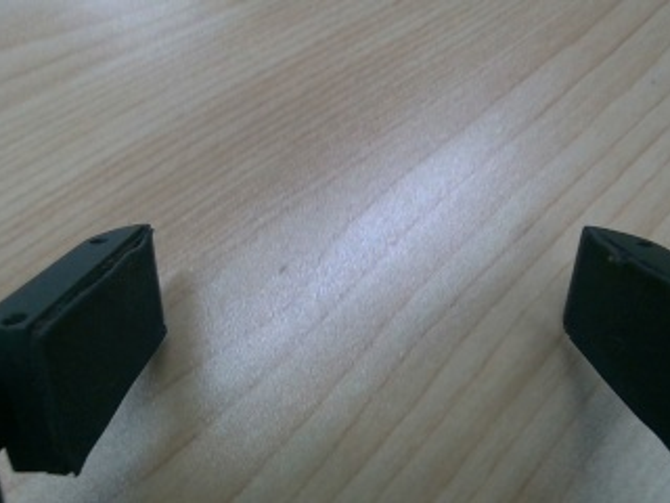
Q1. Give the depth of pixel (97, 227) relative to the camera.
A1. 4.3 in

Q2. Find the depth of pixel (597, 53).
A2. 5.3 in

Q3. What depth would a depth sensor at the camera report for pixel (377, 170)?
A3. 4.6 in

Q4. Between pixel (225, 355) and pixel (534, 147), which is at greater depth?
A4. pixel (534, 147)

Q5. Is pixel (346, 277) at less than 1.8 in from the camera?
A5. no

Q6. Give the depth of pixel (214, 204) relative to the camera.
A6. 4.5 in

